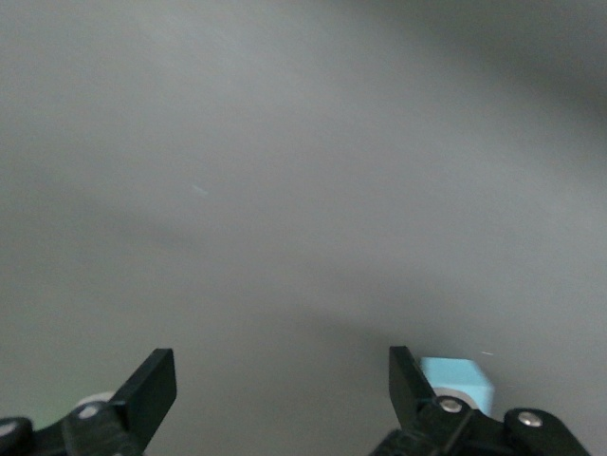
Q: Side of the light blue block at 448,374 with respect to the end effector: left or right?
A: Right.
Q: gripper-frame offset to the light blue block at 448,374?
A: Right: 18.1 cm, then down: 13.4 cm, then forward: 26.7 cm.
